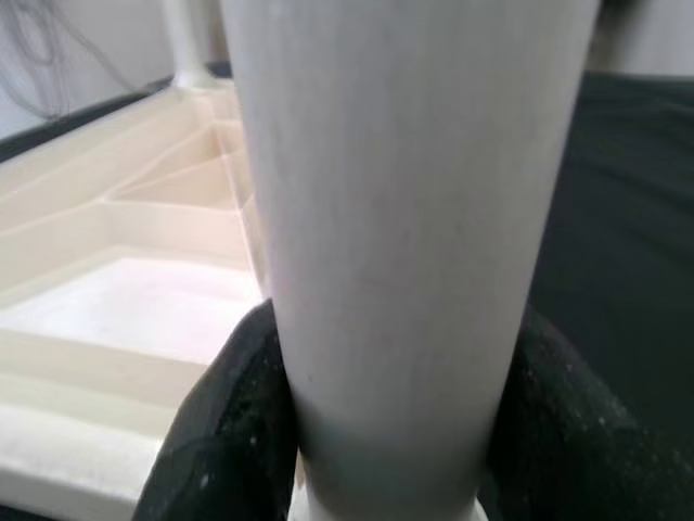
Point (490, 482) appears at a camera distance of 3 inches.
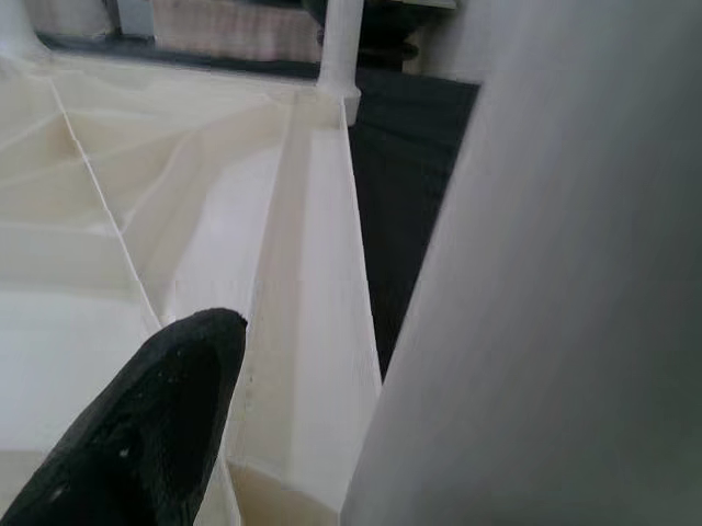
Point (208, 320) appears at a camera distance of 4 inches.
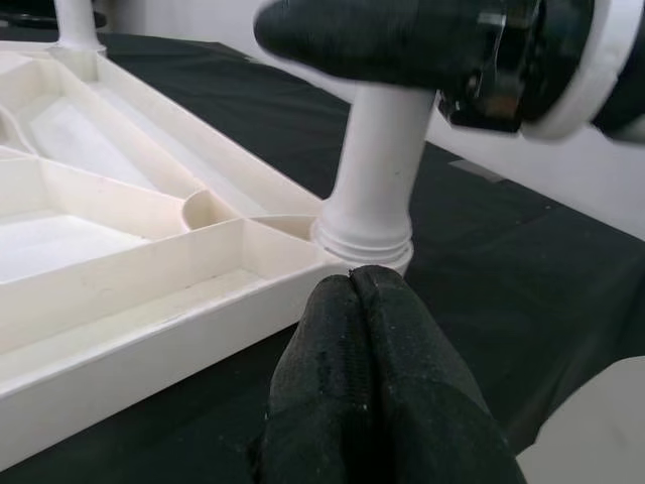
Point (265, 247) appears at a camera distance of 9 inches.
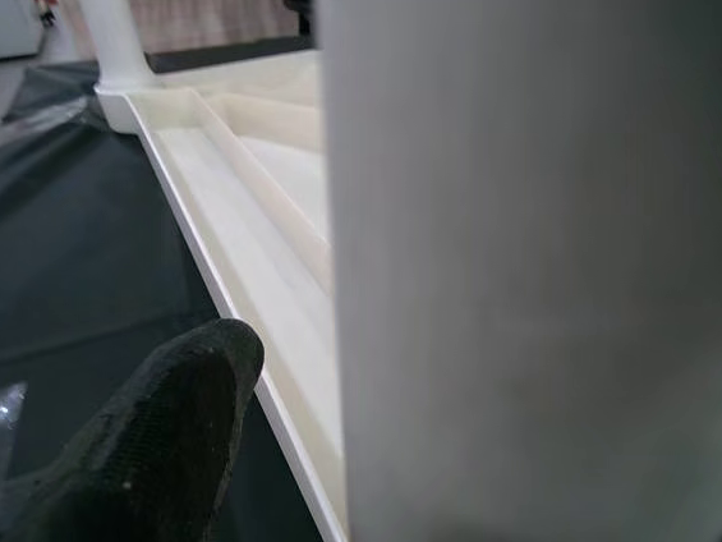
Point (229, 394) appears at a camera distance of 3 inches.
